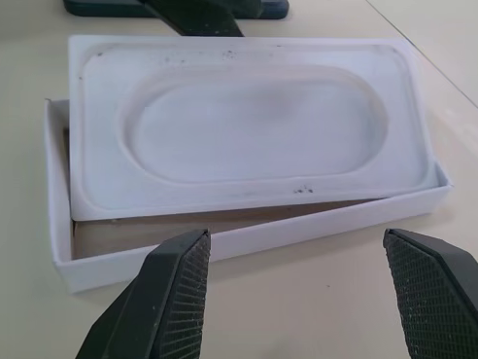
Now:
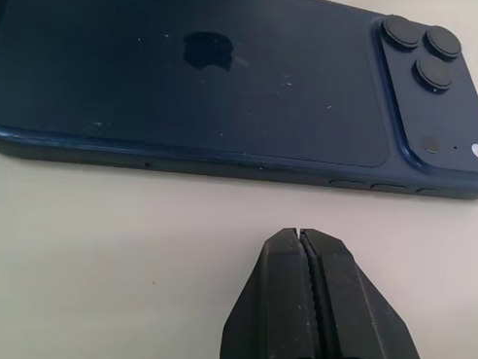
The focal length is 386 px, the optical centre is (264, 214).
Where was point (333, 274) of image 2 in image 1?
on the gripper
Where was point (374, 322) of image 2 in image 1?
on the gripper
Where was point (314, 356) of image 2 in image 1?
on the gripper
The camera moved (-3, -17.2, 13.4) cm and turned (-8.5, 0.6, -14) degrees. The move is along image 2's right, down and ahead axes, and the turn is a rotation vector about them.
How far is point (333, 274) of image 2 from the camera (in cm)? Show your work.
Same point in image 1: it moves with the camera, so can't triangulate
Estimated depth ≈ 7.0 cm
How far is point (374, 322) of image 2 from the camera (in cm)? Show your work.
Same point in image 1: it moves with the camera, so can't triangulate
Estimated depth ≈ 6.3 cm
